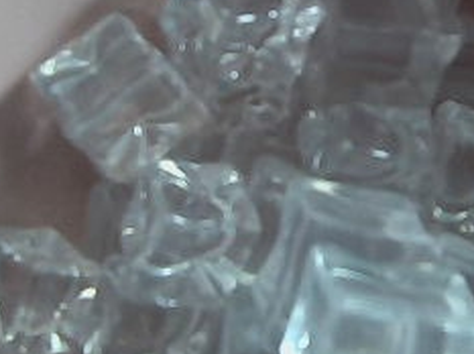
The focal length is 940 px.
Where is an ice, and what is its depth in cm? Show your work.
Position in the image: (127, 106)
Edge pixels: (76, 40), (160, 155)
Apparent size = sqrt((160 - 76)^2 + (155 - 40)^2) = 142 px
Physical size ≈ 2.3 cm
Depth = focal length * physical size / apparent size = 940 * 2.3 / 142 = 15.2 cm
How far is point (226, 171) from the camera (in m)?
0.156
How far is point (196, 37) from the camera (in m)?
0.148
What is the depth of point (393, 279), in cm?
14.3
